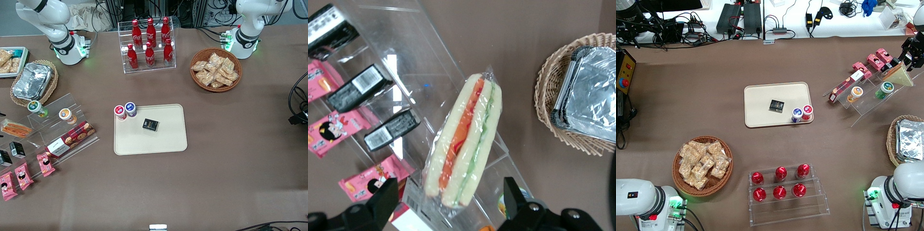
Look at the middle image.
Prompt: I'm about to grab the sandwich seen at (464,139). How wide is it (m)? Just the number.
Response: 0.051

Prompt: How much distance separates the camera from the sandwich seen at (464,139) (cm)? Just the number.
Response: 18.0

